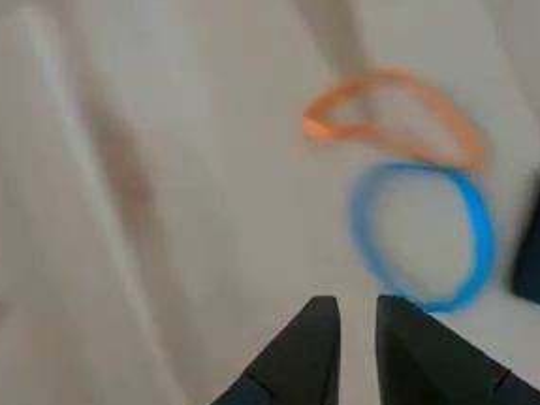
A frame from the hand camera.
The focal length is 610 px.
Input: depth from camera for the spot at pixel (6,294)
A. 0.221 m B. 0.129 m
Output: A
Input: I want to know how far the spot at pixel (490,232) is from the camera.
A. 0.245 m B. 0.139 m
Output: A
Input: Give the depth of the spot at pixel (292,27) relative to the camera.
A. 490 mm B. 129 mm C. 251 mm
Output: C
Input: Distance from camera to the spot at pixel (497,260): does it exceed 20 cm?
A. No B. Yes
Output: B
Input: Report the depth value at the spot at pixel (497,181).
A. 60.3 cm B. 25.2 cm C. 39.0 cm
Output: B
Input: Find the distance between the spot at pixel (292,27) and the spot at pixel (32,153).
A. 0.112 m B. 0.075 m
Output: A
